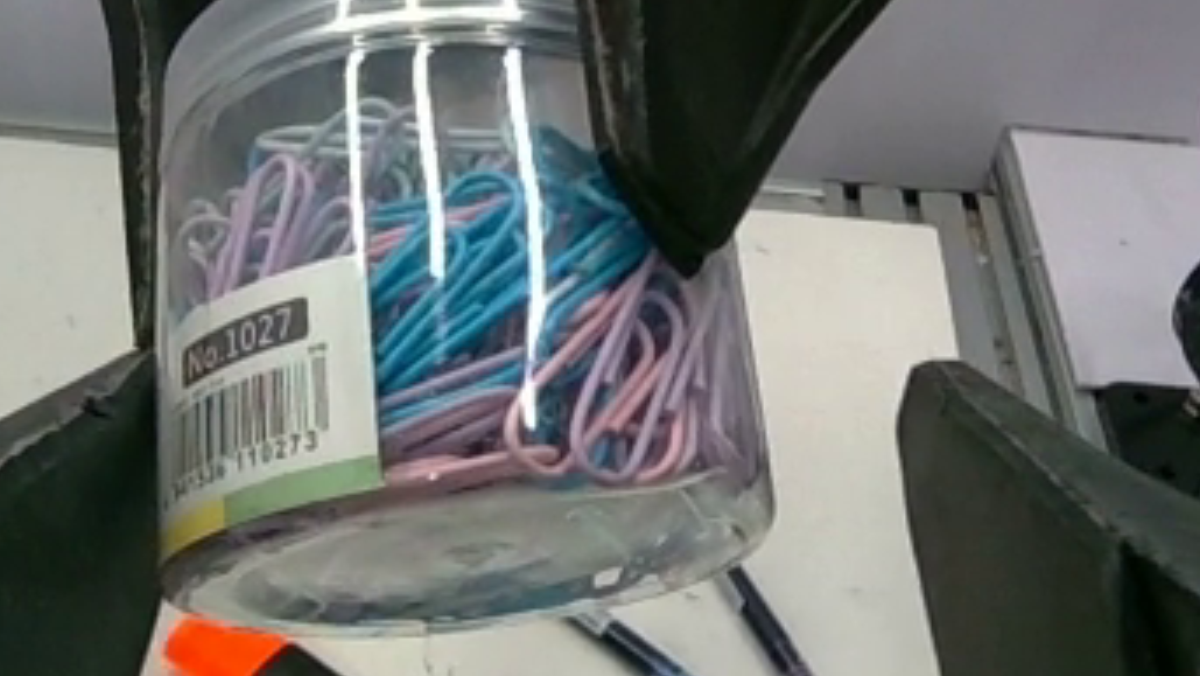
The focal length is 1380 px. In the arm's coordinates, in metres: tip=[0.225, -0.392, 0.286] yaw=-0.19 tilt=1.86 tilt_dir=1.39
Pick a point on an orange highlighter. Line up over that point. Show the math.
Orange highlighter: pixel (253, 674)
Going straight down, the gripper lands at: (540, 388)
Gap right in the image ~ -0.088 m
Gap up in the image ~ 0.152 m (as if seen from straight overhead; perspective puts the point's pixel below the landing spot)
Image right, in the arm's axes = (cos(yaw), sin(yaw)) = (cos(-0.19), sin(-0.19)) = (0.982, -0.189)
Image up, in the arm's axes = (-sin(yaw), cos(yaw)) = (0.189, 0.982)
Move = gap right * image right + gap up * image up = -0.088 * (0.982, -0.189) + 0.152 * (0.189, 0.982) = (-0.058, 0.166) m
Goal = tip + move = (0.225, -0.392) + (-0.058, 0.166) = (0.167, -0.226) m
Distance to move = sqrt((-0.058)**2 + 0.166**2) = 0.176 m
Lined up before the move (within 0.02 m)? 0.176 >= 0.02, so no
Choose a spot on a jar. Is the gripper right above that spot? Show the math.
Jar: pixel (449, 404)
Going straight down, the gripper lands at: (540, 388)
Gap right in the image ~ -0.006 m
Gap up in the image ~ -0.032 m
Image right, in the arm's axes = (cos(yaw), sin(yaw)) = (cos(-0.19), sin(-0.19)) = (0.982, -0.189)
Image up, in the arm's axes = (-sin(yaw), cos(yaw)) = (0.189, 0.982)
Move = gap right * image right + gap up * image up = -0.006 * (0.982, -0.189) + (-0.032) * (0.189, 0.982) = (-0.012, -0.030) m
Goal = tip + move = (0.225, -0.392) + (-0.012, -0.030) = (0.213, -0.422) m
Distance to move = sqrt((-0.012)**2 + (-0.030)**2) = 0.032 m
Lined up (within 0.02 m)? 0.032 >= 0.02, so no
